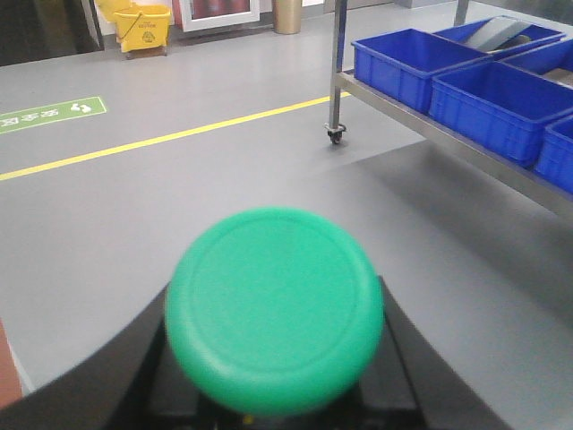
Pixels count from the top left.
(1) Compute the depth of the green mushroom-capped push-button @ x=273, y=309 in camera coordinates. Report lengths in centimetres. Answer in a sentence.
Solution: The range from the camera to the green mushroom-capped push-button @ x=273, y=309 is 8.0 centimetres.
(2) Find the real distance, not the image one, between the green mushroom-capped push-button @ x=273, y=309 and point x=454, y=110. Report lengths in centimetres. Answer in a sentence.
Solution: The green mushroom-capped push-button @ x=273, y=309 and point x=454, y=110 are 160.0 centimetres apart.
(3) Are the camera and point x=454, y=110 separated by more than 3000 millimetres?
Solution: Nope.
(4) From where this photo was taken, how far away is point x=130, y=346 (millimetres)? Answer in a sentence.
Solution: Point x=130, y=346 lies at roughly 89 millimetres from the camera.
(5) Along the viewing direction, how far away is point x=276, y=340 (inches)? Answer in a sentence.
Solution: The camera sees point x=276, y=340 at a depth of 3.0 inches.
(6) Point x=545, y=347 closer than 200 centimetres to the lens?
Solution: Yep.
